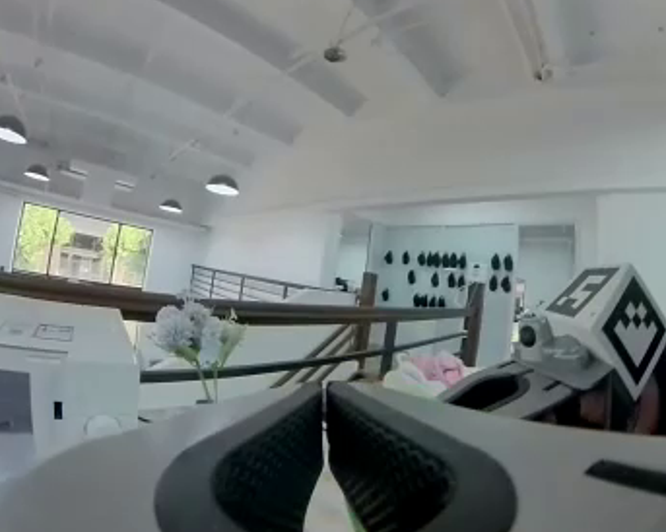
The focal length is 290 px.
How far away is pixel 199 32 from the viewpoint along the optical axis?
2562mm

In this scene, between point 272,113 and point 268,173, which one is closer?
point 272,113

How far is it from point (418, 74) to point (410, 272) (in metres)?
3.370

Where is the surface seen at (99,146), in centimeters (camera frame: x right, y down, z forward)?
(-453.2, -226.6, 451.7)

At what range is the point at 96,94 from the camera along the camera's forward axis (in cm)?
323.7

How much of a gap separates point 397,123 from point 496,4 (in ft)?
6.200

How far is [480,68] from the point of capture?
2657mm

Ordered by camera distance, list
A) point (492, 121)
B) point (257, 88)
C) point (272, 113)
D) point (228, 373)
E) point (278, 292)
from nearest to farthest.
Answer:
point (228, 373) < point (492, 121) < point (257, 88) < point (272, 113) < point (278, 292)

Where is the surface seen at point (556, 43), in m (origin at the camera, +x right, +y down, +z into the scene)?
(2.086, -1.994, 1.908)

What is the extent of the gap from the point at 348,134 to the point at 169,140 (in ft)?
10.092

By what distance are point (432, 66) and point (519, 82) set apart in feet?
3.296

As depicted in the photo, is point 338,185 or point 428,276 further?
point 428,276

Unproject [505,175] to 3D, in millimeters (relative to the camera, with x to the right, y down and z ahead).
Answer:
(1776, -900, 2698)

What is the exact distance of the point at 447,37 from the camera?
2356 mm

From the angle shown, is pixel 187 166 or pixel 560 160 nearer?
pixel 560 160

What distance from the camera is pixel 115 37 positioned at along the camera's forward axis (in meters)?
2.465

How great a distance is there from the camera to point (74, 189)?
176.92 inches

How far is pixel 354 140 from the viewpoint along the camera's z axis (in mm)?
3991

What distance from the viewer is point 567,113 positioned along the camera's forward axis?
2.293m

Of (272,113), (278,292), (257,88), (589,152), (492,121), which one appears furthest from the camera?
(278,292)

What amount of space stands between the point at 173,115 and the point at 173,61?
1134mm

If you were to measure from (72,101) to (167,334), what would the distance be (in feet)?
17.719

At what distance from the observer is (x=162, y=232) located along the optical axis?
5670 millimetres
